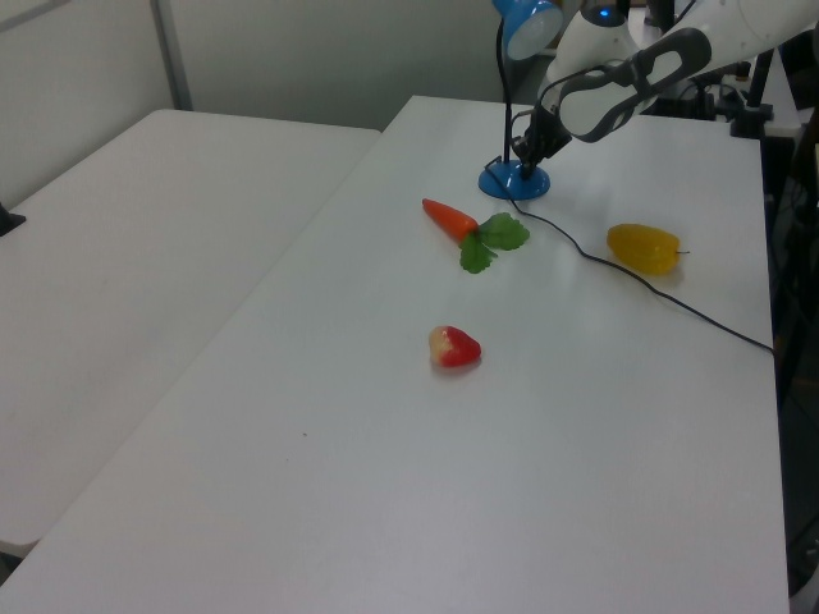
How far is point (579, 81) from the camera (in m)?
1.15
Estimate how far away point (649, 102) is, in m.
1.21
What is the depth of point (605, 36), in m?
1.17
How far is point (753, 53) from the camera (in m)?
1.01
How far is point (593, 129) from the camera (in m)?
1.16
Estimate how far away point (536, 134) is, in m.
1.37
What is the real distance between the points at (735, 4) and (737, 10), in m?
0.009
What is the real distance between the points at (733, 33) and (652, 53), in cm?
10.4
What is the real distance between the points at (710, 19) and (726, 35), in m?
0.03
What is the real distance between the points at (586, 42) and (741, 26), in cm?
25.6
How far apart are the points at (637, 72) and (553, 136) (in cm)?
28.6
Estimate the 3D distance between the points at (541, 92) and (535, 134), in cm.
8.6
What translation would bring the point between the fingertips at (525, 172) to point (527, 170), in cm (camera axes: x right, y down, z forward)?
0.2, 0.1, -2.2
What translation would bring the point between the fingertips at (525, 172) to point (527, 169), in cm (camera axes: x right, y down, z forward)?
0.1, -0.1, -2.3
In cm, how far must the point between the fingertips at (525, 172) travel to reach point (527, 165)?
3.2
